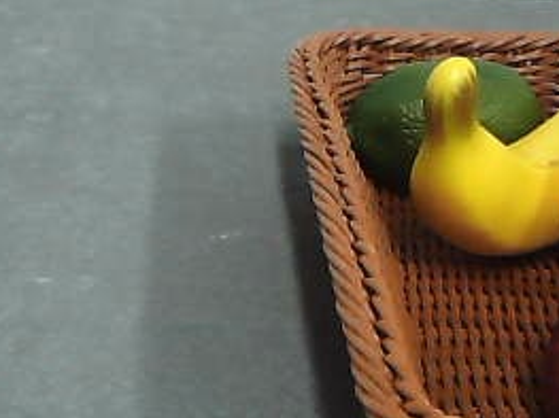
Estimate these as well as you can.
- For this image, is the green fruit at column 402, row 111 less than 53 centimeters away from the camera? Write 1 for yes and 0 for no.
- 1
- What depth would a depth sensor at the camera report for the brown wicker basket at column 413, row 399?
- ~22.6 centimeters
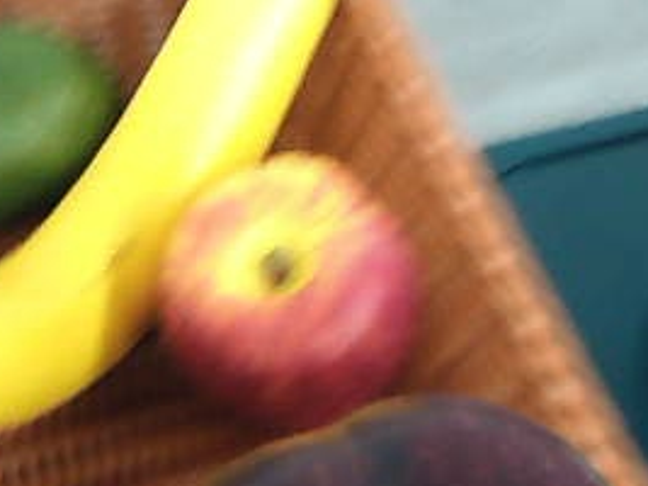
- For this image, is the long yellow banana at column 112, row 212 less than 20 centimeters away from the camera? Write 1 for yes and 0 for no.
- 0
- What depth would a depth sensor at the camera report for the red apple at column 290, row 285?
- ~27.9 centimeters
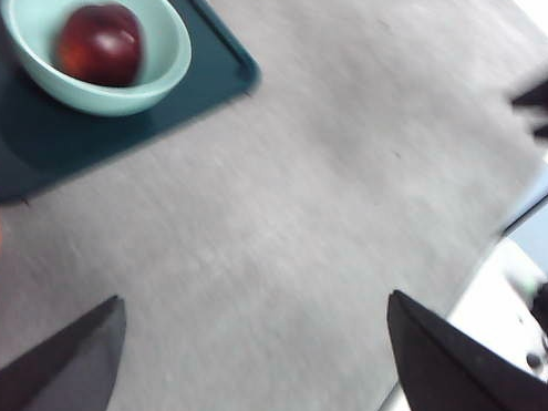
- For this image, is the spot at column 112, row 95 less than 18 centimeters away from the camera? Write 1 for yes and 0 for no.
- 0
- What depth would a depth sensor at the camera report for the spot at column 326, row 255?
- ~41.4 centimeters
